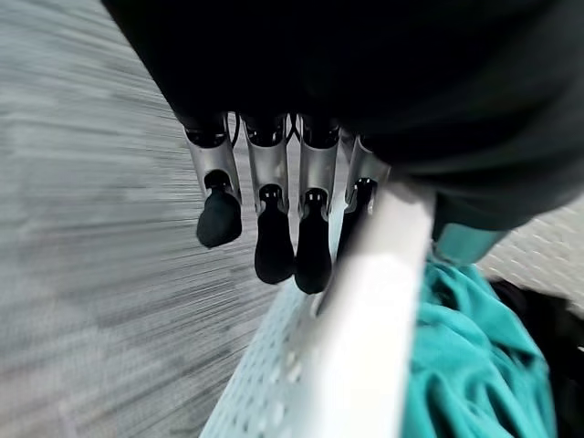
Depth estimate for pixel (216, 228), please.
about 10.8 centimetres

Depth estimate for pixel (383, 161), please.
about 8.2 centimetres

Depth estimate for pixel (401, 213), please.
about 9.3 centimetres

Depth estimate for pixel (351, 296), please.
about 12.7 centimetres

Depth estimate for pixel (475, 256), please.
about 12.1 centimetres

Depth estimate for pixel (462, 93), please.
about 5.4 centimetres

